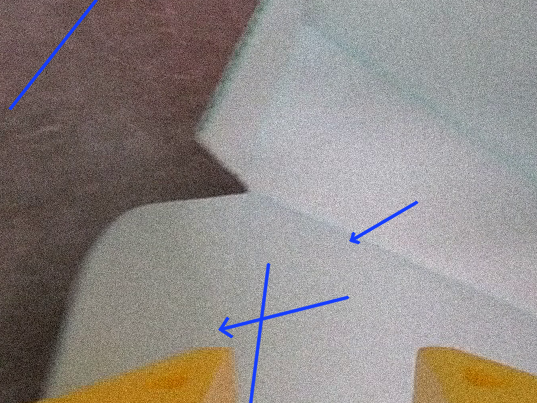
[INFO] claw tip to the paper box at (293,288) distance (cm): 6.4
